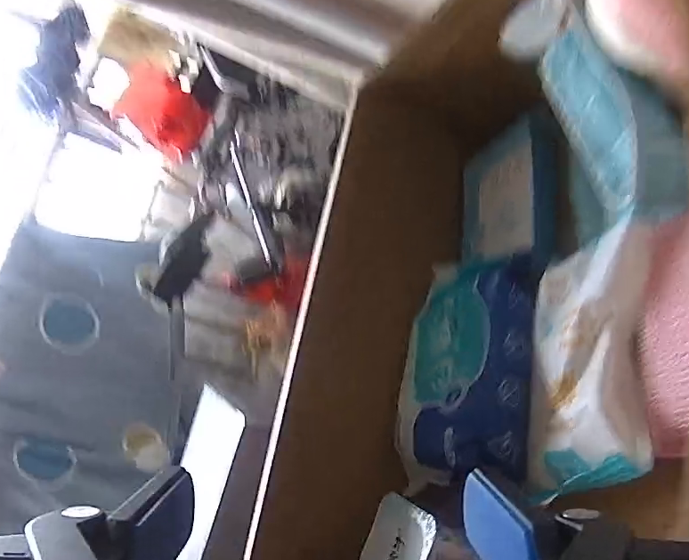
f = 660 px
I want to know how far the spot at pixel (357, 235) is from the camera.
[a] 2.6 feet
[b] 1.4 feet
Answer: b
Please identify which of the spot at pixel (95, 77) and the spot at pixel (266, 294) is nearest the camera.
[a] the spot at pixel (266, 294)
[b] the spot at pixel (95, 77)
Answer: a
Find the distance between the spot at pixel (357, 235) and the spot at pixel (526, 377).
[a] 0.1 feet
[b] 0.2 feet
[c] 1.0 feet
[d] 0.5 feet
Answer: d
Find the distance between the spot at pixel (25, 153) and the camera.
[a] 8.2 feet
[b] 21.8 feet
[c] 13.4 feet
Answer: a
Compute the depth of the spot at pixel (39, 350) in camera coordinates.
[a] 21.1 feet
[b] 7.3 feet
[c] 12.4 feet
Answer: b
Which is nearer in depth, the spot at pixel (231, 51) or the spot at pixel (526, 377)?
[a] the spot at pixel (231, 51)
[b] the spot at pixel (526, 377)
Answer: b
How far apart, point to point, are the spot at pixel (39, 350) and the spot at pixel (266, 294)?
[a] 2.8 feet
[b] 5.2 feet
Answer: a
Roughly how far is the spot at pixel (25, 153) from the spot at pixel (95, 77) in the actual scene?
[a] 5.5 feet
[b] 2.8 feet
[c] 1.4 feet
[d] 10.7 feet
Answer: c
